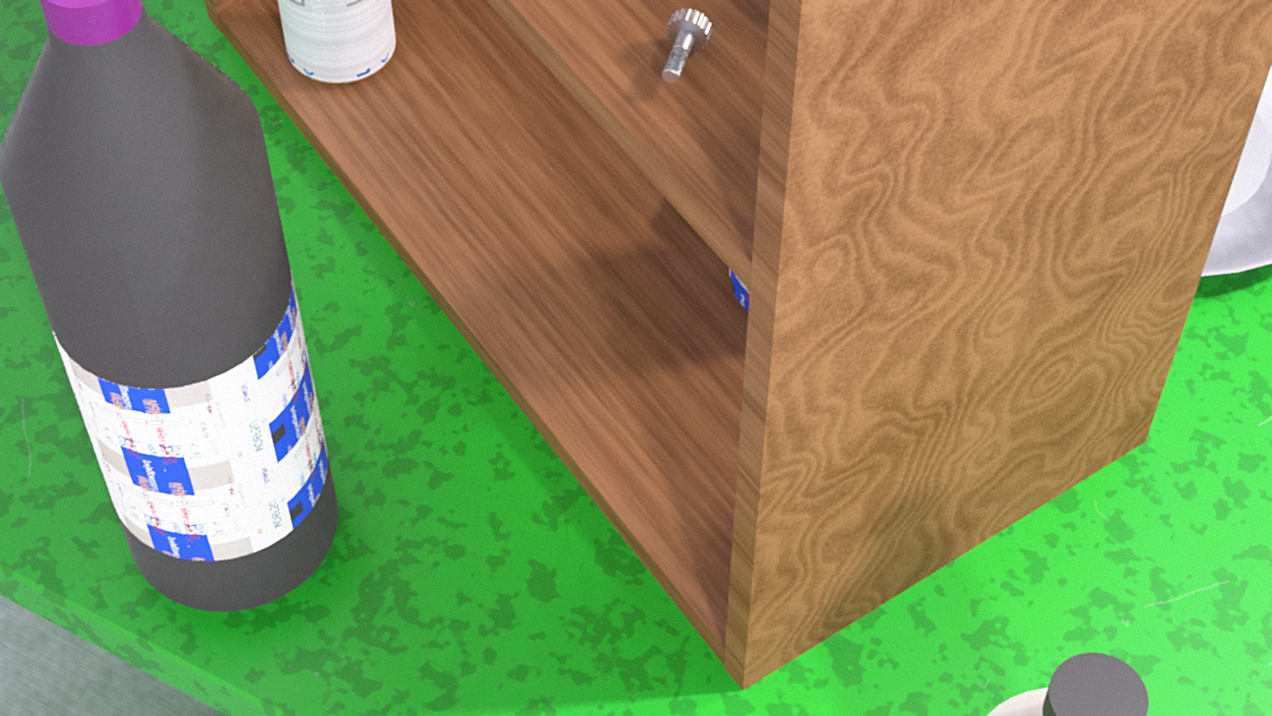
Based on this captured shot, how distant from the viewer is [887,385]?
746 millimetres

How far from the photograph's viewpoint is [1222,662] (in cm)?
86.8

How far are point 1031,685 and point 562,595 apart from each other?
0.633 ft

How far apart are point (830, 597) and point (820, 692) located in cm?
4.2

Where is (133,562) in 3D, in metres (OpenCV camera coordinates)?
(-0.209, 0.085, 0.896)

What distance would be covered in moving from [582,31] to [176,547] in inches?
10.76

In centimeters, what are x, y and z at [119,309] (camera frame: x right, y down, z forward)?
(-17.3, -1.6, 72.2)

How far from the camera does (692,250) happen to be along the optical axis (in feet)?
3.219

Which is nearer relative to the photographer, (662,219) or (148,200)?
(148,200)

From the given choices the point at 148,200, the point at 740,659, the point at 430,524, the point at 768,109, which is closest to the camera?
the point at 768,109

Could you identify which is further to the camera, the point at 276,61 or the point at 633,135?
the point at 276,61

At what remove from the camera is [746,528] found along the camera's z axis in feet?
2.534

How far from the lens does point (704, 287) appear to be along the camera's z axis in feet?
3.175

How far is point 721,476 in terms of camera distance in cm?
90.7

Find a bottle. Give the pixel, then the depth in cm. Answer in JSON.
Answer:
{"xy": [172, 304], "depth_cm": 72.3}

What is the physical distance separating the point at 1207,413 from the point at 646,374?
0.247m

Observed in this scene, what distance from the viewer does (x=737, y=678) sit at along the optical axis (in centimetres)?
85.9

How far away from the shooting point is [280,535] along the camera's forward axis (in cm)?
85.5
